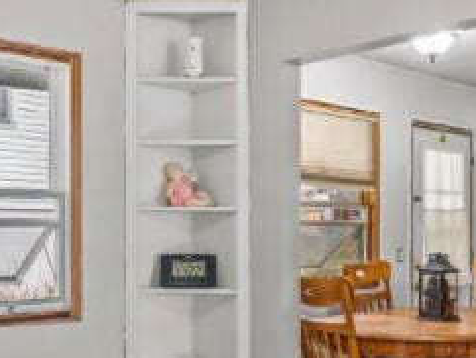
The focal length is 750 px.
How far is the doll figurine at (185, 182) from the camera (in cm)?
372.5
